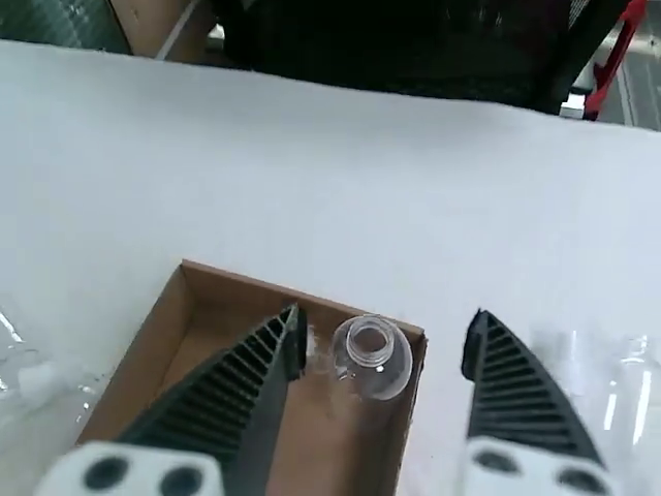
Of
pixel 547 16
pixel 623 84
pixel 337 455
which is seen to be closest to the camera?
pixel 337 455

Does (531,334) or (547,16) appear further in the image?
(547,16)

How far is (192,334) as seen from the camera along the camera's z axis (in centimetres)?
30.6

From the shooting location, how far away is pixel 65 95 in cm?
41.4

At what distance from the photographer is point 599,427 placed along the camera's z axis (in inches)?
11.08

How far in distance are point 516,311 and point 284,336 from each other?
0.784ft

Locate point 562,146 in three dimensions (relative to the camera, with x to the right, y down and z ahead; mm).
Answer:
(186, -86, 391)

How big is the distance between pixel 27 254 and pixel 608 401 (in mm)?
404

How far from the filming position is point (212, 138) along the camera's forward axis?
392 mm

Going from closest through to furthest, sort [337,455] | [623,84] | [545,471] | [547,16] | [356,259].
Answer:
[545,471], [337,455], [356,259], [547,16], [623,84]

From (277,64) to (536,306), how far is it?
43.6 centimetres

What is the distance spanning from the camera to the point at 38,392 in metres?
0.29

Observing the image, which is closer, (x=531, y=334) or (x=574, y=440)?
(x=574, y=440)

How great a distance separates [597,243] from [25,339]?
0.40 m

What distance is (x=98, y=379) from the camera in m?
0.29

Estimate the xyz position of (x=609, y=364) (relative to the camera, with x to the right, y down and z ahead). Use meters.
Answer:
(0.174, 0.074, 0.300)

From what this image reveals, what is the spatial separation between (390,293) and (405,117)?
0.554ft

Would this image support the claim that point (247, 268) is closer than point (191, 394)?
No

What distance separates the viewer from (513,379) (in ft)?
0.33

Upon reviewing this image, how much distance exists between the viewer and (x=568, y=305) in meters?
0.32

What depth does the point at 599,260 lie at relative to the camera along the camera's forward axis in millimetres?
338

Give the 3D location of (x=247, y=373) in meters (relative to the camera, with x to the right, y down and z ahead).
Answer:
(-0.021, 0.029, 0.106)

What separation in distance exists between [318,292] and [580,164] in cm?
24.1
